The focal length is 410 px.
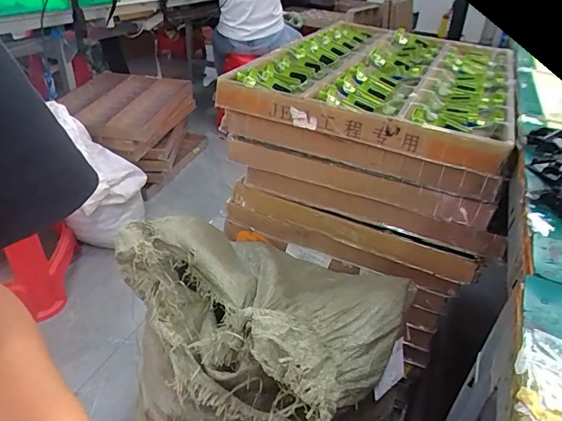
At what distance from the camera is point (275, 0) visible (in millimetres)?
1988

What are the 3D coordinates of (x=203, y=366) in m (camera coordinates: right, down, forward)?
(-0.096, 0.194, 0.514)

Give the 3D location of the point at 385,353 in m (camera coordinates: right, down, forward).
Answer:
(0.140, 0.192, 0.555)

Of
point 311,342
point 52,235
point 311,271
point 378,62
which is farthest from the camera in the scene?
point 52,235

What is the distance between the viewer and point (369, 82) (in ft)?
2.434

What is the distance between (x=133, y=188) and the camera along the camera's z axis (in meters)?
1.434

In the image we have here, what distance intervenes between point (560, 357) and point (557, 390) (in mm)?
29

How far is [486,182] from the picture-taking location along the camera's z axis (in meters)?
0.582

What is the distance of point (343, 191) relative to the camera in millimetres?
700

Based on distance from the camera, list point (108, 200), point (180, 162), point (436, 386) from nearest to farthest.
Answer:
point (436, 386)
point (108, 200)
point (180, 162)

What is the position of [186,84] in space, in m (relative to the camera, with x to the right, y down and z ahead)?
(-0.445, -0.591, 1.952)

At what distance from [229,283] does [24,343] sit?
1.203 feet

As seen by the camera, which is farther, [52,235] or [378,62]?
[52,235]

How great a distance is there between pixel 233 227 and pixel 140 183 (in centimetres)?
74.4

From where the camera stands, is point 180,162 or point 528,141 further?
point 180,162

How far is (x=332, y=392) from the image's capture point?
1.422 feet

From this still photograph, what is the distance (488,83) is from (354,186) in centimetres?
41.1

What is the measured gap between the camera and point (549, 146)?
0.507 metres

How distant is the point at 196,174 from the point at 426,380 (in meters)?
1.316

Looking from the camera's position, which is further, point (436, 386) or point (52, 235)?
point (52, 235)

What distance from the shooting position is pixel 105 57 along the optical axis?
102.04 inches

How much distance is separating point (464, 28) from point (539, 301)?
2341 mm

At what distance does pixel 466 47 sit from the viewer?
1068 millimetres
